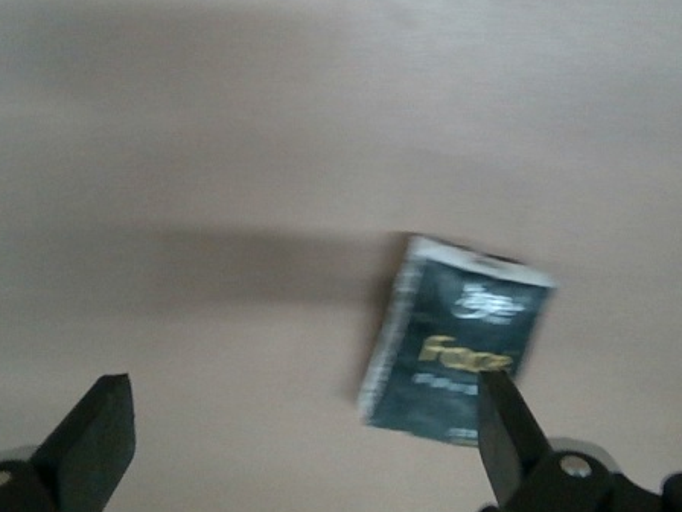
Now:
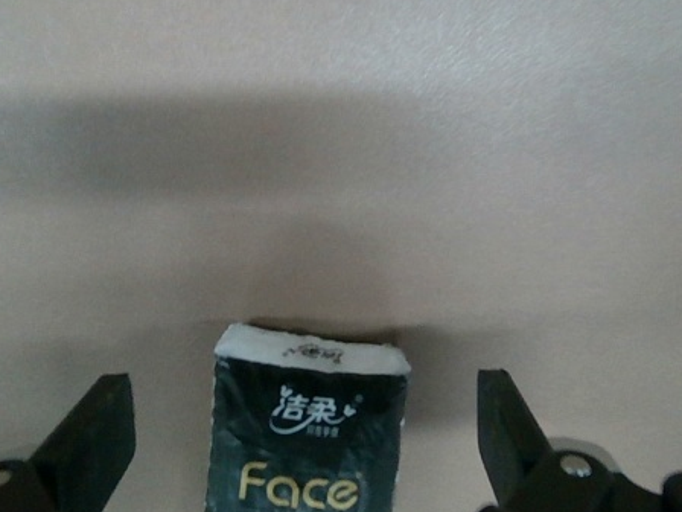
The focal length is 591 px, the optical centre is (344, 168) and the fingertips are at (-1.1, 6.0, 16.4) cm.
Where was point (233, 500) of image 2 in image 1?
[413, 361]
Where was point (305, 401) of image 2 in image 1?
[483, 297]
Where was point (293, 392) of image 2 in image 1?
[473, 289]
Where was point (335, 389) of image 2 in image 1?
[502, 290]
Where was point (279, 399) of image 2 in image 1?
[461, 293]
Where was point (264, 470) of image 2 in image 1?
[442, 341]
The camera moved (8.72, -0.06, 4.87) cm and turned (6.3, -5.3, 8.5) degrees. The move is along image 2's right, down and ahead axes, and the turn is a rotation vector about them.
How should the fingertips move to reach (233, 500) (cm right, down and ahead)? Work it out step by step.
In image 1: (413, 361)
Lens distortion: small
With the camera's turn undone = (413, 361) rotated by (-6.3, 5.3, -8.5) degrees = (508, 422)
Parallax in x = 508 − 233 = 275 px
Pixels from centre = 508 − 344 = 164 px
Depth = (focal length × move right − pixels from centre × move ahead) / parallax = (591 × 8.72 − 164 × 4.87) / 275 = (5153.52 − 798.68) / 275 = 4354.84 / 275 = 15.8 cm
Right of the camera = (x − centre x) × depth / focal length = (233 − 344) × 15.8 / 591 = -3.0 cm
Down from the camera = (y − centre y) × depth / focal length = (500 − 168) × 15.8 / 591 = 8.9 cm
From the fingertips = (right, down, depth) − fingertips = (-3.0, 8.9, 15.8) − (-1.1, 6.0, 16.4) = (-1.9, 2.9, -0.6) cm
Between the fingers? no
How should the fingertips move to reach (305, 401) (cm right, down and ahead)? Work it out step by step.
In image 1: (483, 297)
Lens distortion: small
With the camera's turn undone = (483, 297) rotated by (-6.3, 5.3, -8.5) degrees = (571, 344)
Parallax in x = 571 − 305 = 266 px
Pixels from centre = 571 − 344 = 227 px
Depth = (focal length × move right − pixels from centre × move ahead) / parallax = (591 × 8.72 − 227 × 4.87) / 266 = (5153.52 − 1105.49) / 266 = 4048.03 / 266 = 15.2 cm
Right of the camera = (x − centre x) × depth / focal length = (305 − 344) × 15.2 / 591 = -1.0 cm
Down from the camera = (y − centre y) × depth / focal length = (401 − 168) × 15.2 / 591 = 6.0 cm
From the fingertips = (right, down, depth) − fingertips = (-1.0, 6.0, 15.2) − (-1.1, 6.0, 16.4) = (0.1, 0.0, -1.2) cm
Between the fingers? yes
